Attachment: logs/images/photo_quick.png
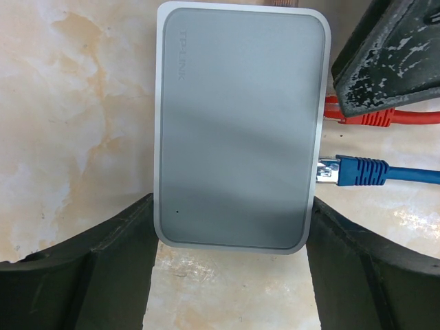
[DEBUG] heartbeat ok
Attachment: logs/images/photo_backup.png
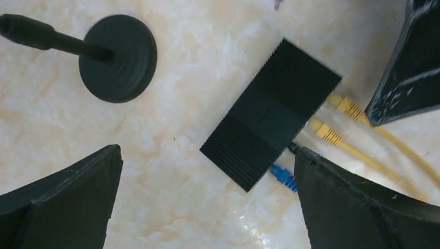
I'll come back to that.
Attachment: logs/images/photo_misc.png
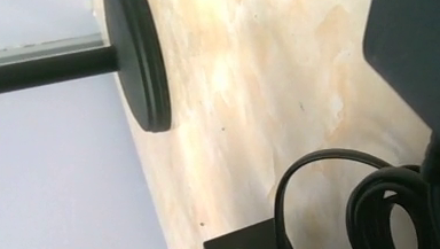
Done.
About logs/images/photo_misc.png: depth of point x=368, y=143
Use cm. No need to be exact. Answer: 10
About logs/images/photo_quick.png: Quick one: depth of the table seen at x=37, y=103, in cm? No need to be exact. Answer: 14
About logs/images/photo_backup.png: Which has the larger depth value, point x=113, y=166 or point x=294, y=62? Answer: point x=294, y=62
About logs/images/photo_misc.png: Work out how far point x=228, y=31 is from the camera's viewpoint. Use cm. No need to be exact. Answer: 18
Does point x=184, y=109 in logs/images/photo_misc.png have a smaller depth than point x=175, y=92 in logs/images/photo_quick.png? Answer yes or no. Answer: no
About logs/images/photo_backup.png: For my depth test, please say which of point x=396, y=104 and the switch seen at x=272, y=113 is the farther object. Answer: switch seen at x=272, y=113
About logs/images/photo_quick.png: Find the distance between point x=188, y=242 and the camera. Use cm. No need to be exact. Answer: 13
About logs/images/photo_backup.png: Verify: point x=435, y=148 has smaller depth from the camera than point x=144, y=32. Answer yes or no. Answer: yes
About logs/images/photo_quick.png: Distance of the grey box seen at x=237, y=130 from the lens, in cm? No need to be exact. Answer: 12
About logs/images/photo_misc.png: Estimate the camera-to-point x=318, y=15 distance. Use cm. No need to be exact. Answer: 11
